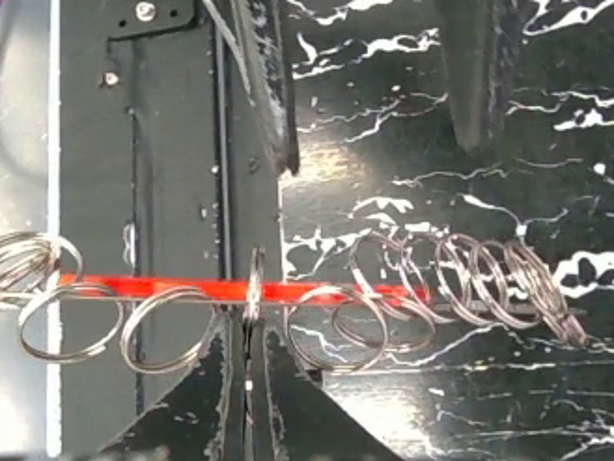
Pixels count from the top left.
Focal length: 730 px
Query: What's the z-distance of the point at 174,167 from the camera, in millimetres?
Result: 501 millimetres.
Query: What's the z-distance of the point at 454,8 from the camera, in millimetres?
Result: 145 millimetres.
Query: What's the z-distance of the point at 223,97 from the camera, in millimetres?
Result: 506 millimetres.
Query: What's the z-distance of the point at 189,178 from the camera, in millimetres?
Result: 498 millimetres.
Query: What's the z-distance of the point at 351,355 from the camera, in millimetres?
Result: 457 millimetres.
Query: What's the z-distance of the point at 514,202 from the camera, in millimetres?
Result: 451 millimetres.
